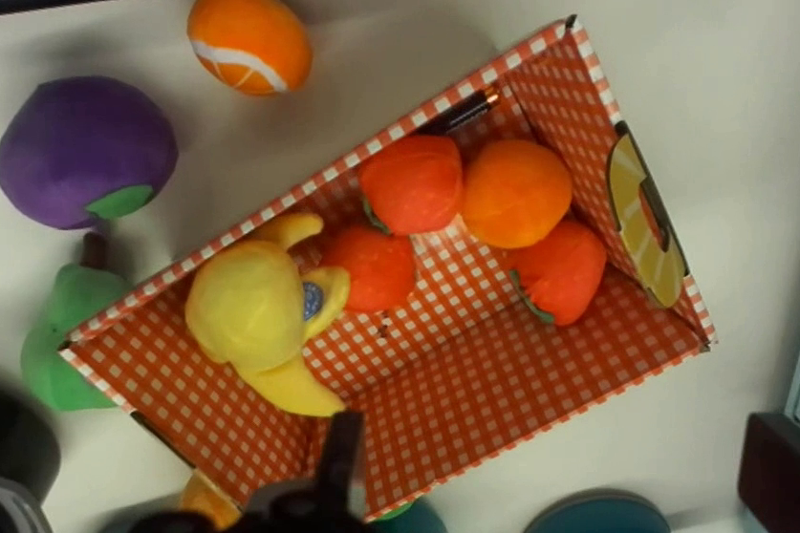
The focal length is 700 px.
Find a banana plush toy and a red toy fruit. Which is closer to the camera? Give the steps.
Banana plush toy: pixel (248, 306), depth ≈ 30.2 cm
Red toy fruit: pixel (377, 271), depth ≈ 36.2 cm
Comparison: 30.2 < 36.2
Closer to the camera: banana plush toy
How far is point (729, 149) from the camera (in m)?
0.404
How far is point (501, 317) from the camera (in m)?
0.437
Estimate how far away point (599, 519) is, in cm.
52.9
